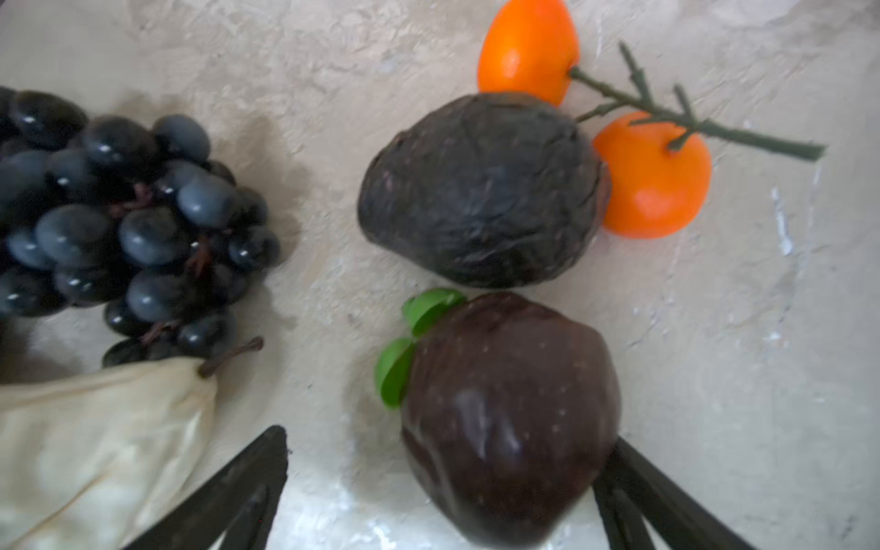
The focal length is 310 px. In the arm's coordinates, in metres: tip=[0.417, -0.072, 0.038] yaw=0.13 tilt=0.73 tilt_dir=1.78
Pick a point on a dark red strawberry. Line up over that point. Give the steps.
Dark red strawberry: at (509, 418)
Where the gripper would land: (435, 450)
Offset right in the picture ~ 0.017 m
Offset up in the picture ~ 0.014 m
Picture right, in the arm's axes = (cos(yaw), sin(yaw)) = (cos(0.13), sin(0.13)) = (0.992, 0.130)
Picture up, in the arm's axes = (-sin(yaw), cos(yaw)) = (-0.130, 0.992)
Move = offset right * picture right + offset up * picture up = 0.017 * (0.992, 0.130) + 0.014 * (-0.130, 0.992) = (0.015, 0.016) m
New position = tip + move = (0.417, -0.072) + (0.015, 0.016) = (0.432, -0.056) m
Length of the move = sqrt(0.015**2 + 0.016**2) = 0.022 m
Lined up already (within 0.02 m)? 0.022 >= 0.02, so no
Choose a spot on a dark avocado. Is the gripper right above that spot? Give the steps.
Dark avocado: at (480, 190)
Where the gripper would land: (435, 450)
Offset right in the picture ~ 0.014 m
Offset up in the picture ~ 0.063 m
Picture right, in the arm's axes = (cos(yaw), sin(yaw)) = (cos(0.13), sin(0.13)) = (0.992, 0.130)
Picture up, in the arm's axes = (-sin(yaw), cos(yaw)) = (-0.130, 0.992)
Move = offset right * picture right + offset up * picture up = 0.014 * (0.992, 0.130) + 0.063 * (-0.130, 0.992) = (0.006, 0.064) m
New position = tip + move = (0.417, -0.072) + (0.006, 0.064) = (0.423, -0.008) m
Length of the move = sqrt(0.006**2 + 0.064**2) = 0.064 m
Lined up (within 0.02 m)? 0.064 >= 0.02, so no
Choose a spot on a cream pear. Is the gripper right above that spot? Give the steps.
Cream pear: at (95, 442)
Where the gripper would land: (435, 450)
Offset right in the picture ~ -0.090 m
Offset up in the picture ~ 0.006 m
Picture right, in the arm's axes = (cos(yaw), sin(yaw)) = (cos(0.13), sin(0.13)) = (0.992, 0.130)
Picture up, in the arm's axes = (-sin(yaw), cos(yaw)) = (-0.130, 0.992)
Move = offset right * picture right + offset up * picture up = -0.090 * (0.992, 0.130) + 0.006 * (-0.130, 0.992) = (-0.090, -0.006) m
New position = tip + move = (0.417, -0.072) + (-0.090, -0.006) = (0.327, -0.078) m
Length of the move = sqrt((-0.090)**2 + (-0.006)**2) = 0.090 m
Lined up (within 0.02 m)? 0.090 >= 0.02, so no
